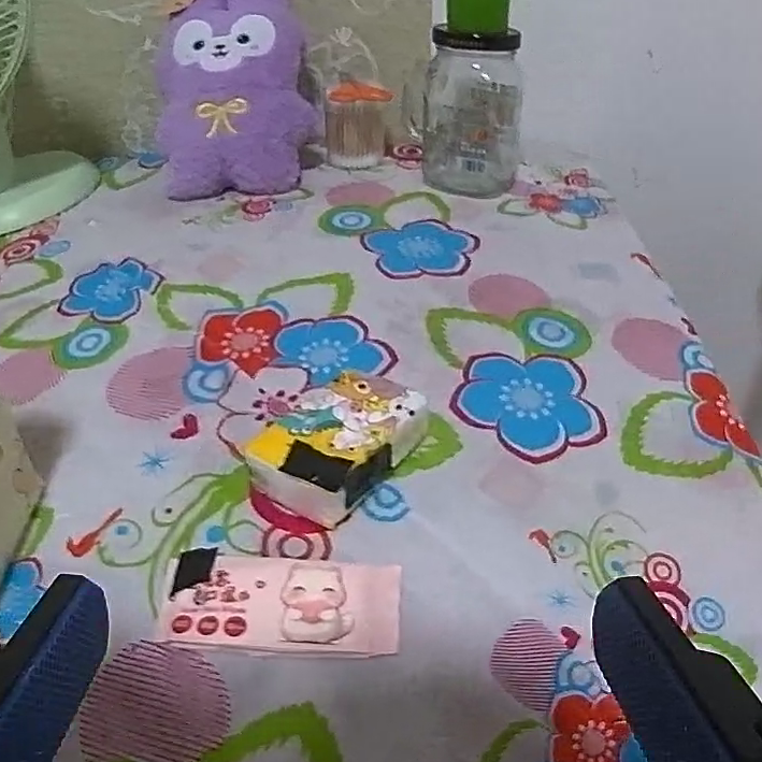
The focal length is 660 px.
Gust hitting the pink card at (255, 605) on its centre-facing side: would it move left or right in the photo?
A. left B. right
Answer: A.
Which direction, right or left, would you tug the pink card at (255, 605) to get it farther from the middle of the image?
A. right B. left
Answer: B.
